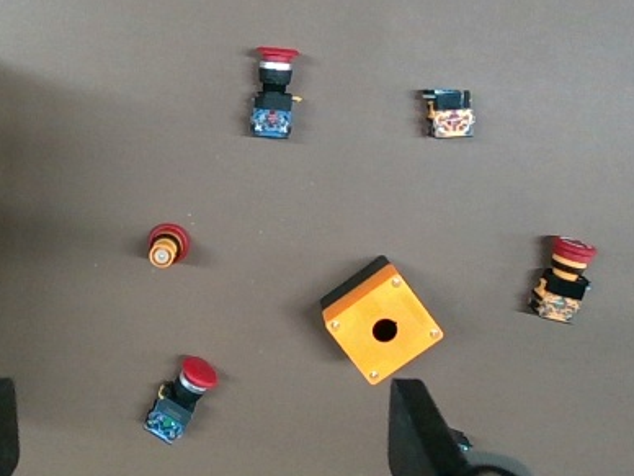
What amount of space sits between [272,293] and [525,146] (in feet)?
0.89

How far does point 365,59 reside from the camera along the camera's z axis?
564 mm

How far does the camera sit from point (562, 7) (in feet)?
1.87

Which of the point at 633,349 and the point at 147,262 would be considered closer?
the point at 147,262

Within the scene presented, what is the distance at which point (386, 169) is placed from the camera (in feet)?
1.93

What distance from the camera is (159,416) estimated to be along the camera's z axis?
596 mm

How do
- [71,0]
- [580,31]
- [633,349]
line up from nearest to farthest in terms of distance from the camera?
1. [71,0]
2. [580,31]
3. [633,349]

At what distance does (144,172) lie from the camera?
1.866 ft

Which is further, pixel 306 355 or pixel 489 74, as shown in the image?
pixel 306 355

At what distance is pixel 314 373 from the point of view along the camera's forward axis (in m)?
0.63

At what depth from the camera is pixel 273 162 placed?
0.58 meters

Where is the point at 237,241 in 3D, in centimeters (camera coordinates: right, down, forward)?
(-7.5, 0.3, 59.2)

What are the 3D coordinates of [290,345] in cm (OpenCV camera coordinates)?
(-2.7, 10.3, 62.2)

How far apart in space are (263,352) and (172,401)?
9.7 centimetres

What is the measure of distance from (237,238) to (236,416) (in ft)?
0.59

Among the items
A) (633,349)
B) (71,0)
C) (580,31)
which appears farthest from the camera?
(633,349)

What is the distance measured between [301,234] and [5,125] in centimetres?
29.0

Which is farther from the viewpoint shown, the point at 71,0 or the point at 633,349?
the point at 633,349

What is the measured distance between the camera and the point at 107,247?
582 mm

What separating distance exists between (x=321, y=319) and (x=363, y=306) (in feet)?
0.26

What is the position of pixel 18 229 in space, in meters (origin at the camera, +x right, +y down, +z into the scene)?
(-0.279, -0.007, 0.570)

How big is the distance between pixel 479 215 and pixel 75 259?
38.1cm

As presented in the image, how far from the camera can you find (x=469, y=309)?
2.065ft
